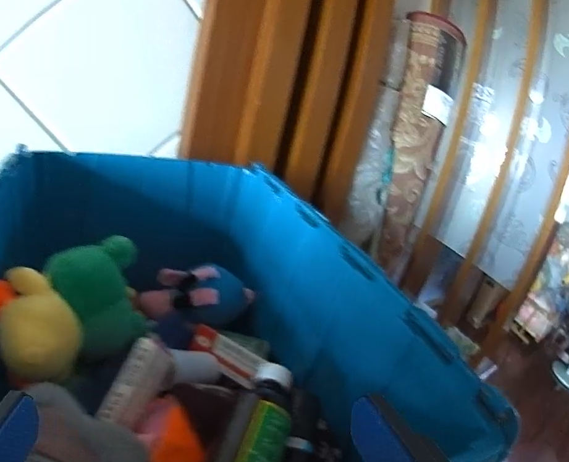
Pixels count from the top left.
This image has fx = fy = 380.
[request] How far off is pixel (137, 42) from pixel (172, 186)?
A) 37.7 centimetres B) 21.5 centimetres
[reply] A
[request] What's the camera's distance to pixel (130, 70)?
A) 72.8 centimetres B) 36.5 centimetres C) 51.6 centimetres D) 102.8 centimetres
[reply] A
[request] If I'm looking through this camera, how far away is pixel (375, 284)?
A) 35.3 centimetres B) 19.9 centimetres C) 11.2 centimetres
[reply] A
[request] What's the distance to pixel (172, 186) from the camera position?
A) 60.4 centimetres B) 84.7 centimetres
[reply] A
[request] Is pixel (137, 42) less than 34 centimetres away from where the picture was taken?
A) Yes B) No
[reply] B
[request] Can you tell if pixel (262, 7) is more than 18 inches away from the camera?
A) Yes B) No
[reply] A
